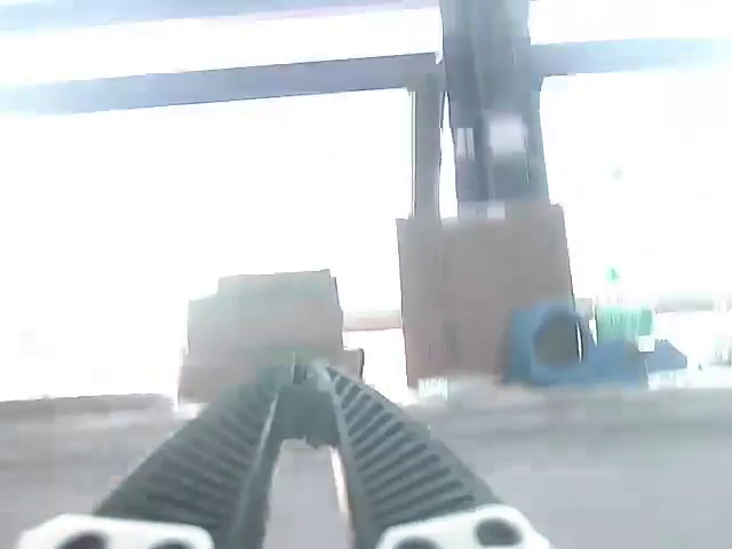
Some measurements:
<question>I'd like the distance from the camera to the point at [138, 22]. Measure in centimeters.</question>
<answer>It's about 138.5 cm away.</answer>
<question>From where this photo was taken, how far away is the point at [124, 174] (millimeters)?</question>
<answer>The point at [124, 174] sits about 1407 mm away.</answer>
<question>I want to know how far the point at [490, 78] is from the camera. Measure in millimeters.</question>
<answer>1067 mm from the camera.</answer>
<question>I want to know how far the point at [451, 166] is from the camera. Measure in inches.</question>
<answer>I'd estimate 43.0 in.</answer>
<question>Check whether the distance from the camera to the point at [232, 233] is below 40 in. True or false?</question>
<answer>false</answer>
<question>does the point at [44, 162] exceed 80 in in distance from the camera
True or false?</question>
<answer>false</answer>
